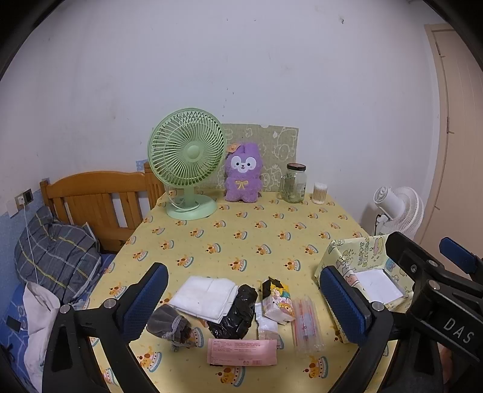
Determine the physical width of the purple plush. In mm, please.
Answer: 125 mm
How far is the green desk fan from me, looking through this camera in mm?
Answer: 417 mm
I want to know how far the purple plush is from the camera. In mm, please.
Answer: 648 mm
